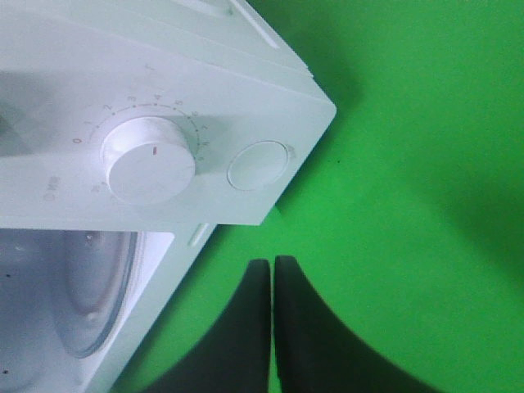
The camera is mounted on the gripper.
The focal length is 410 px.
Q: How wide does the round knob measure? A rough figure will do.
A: 3 centimetres.
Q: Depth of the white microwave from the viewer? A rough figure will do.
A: 16 centimetres.
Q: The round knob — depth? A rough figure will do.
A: 16 centimetres.
